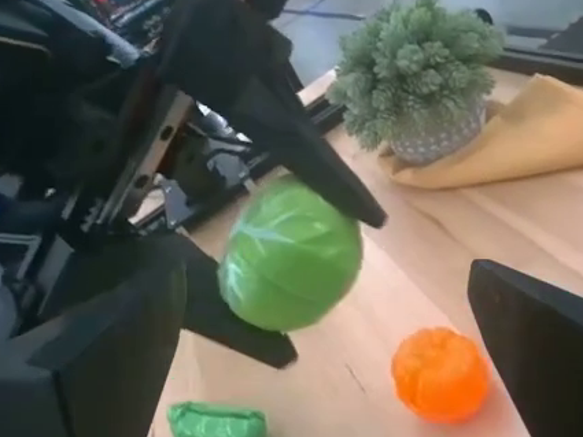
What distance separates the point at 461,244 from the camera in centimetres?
34.2

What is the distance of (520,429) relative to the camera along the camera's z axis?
233 mm

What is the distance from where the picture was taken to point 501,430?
0.238 metres

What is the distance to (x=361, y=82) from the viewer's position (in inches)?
14.41

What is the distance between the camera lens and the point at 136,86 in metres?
0.149

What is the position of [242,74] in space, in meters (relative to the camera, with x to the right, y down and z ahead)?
(-0.016, -0.046, 0.140)

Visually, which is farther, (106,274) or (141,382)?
(106,274)

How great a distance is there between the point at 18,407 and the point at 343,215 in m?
0.107

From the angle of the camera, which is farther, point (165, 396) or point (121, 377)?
point (165, 396)

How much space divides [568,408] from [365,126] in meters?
0.328

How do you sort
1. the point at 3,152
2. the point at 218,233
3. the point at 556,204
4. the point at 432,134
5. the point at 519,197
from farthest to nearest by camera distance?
the point at 218,233, the point at 432,134, the point at 519,197, the point at 556,204, the point at 3,152

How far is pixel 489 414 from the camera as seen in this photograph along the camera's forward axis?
0.247 meters

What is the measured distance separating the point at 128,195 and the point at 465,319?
232 mm

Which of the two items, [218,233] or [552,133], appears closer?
[552,133]

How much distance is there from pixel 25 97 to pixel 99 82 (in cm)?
2.7

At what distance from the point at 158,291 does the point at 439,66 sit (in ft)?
1.032

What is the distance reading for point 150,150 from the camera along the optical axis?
0.161 m

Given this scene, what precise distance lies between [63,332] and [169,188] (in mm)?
590

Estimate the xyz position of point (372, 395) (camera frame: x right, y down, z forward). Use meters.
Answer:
(0.052, 0.114, 0.290)

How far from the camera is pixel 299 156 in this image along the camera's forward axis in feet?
0.463

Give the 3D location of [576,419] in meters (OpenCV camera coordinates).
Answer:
(0.048, 0.034, 0.075)

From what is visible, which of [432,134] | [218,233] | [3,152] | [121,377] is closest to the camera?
[121,377]

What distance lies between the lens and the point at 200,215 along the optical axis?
0.570 metres
